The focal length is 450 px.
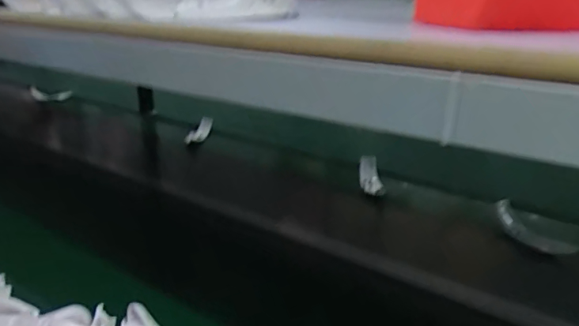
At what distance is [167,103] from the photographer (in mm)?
1653

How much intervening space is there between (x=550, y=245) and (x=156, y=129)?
1425 mm

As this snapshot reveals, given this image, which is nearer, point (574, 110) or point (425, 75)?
point (574, 110)

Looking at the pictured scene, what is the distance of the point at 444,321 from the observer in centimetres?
78.5

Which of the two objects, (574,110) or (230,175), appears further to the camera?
(230,175)

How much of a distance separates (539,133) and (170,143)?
68.08 inches

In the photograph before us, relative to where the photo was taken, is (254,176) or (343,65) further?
(254,176)

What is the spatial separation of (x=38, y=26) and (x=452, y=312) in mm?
744

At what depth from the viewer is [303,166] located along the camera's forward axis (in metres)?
1.74

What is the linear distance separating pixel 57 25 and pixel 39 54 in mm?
68

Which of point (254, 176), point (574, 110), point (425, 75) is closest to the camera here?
point (574, 110)

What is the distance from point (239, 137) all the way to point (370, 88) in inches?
54.00

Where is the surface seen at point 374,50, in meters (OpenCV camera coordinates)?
(0.053, -0.071, 0.282)

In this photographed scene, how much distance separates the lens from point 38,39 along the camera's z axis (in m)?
0.50

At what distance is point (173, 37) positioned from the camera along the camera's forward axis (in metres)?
0.38

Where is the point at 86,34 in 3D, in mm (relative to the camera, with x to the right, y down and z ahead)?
(-203, -129, 452)

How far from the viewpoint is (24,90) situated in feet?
7.55

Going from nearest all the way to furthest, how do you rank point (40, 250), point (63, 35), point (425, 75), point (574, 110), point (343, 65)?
point (574, 110)
point (425, 75)
point (343, 65)
point (63, 35)
point (40, 250)

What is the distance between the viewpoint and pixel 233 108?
1.50 m

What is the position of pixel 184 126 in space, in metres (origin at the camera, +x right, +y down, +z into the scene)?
(-0.408, -0.142, 1.756)

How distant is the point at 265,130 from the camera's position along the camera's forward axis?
1.58 metres

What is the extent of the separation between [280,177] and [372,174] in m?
0.65

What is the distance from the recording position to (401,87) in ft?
0.93
